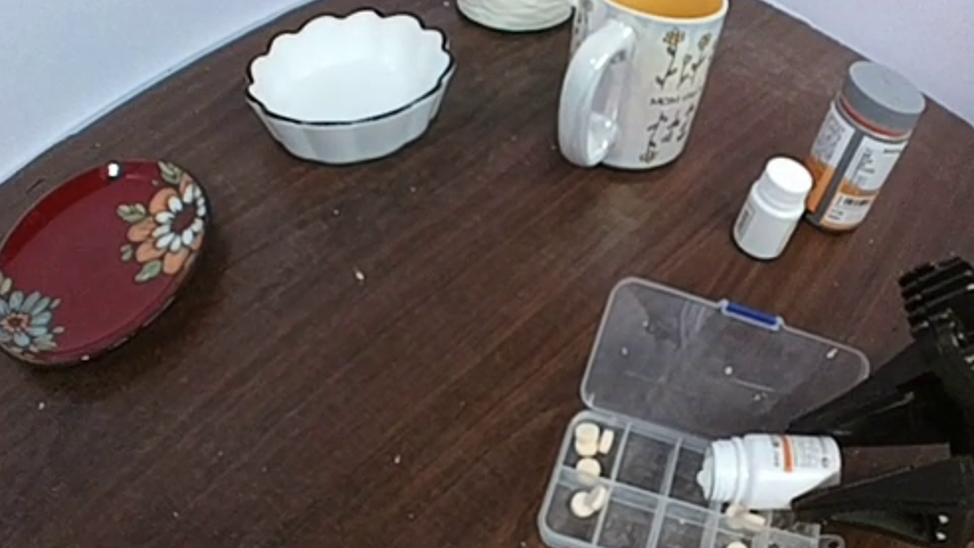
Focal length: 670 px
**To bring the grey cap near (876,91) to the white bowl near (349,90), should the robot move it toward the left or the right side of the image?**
left

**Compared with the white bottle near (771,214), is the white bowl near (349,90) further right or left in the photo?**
left

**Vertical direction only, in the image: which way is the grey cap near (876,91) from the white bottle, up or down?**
up

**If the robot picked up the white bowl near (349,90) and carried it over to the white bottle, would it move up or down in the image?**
down

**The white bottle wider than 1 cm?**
yep

